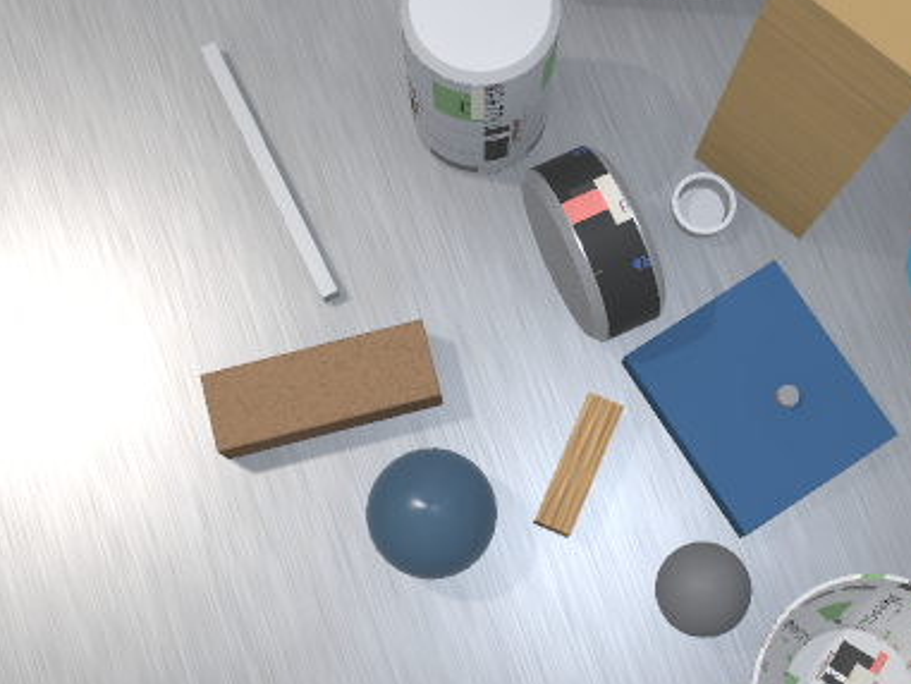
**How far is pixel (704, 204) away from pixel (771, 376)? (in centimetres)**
9 centimetres.

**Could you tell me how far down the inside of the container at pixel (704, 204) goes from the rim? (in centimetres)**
1 centimetre.

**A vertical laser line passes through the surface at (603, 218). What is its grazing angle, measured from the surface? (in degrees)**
88 degrees.

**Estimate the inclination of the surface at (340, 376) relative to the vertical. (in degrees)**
90 degrees.

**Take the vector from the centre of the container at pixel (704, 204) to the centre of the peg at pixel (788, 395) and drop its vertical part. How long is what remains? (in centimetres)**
10 centimetres.

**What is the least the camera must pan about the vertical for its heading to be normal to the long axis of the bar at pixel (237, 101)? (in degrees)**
64 degrees.

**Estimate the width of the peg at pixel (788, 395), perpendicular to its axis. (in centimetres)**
1 centimetre.

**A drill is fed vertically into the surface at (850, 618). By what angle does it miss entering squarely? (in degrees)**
53 degrees.

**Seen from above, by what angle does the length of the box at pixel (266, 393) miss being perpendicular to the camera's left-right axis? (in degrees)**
80 degrees.

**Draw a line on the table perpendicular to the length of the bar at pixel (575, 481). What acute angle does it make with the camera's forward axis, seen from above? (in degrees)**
66 degrees.

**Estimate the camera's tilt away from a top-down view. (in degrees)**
12 degrees.

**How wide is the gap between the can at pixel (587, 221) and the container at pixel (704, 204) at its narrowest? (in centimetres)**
3 centimetres.

